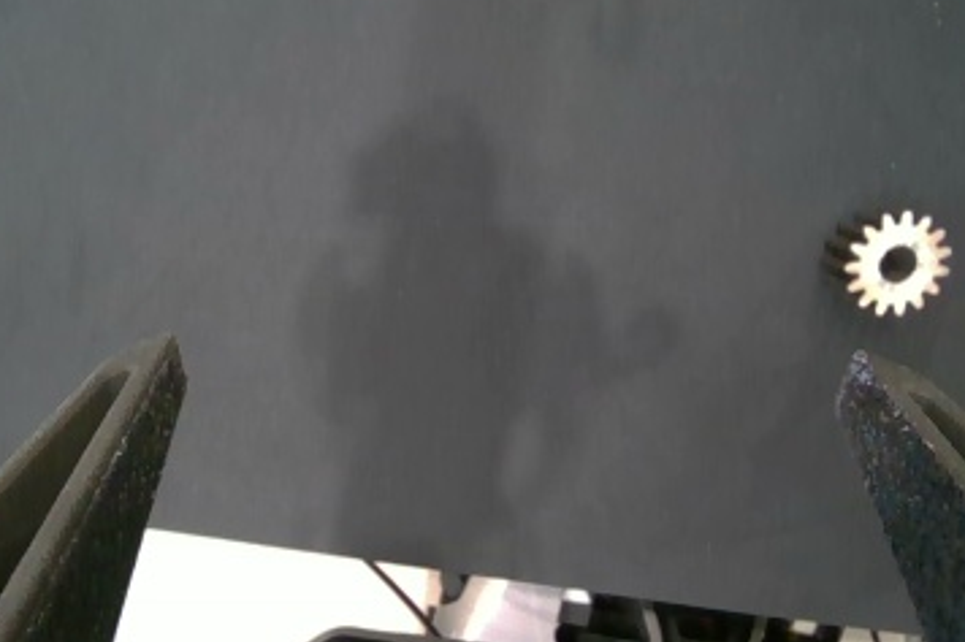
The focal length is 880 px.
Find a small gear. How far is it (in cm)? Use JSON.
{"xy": [887, 253], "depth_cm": 36.0}
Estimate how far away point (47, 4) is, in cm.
35.0
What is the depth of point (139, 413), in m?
0.106
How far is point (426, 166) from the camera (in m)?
0.366
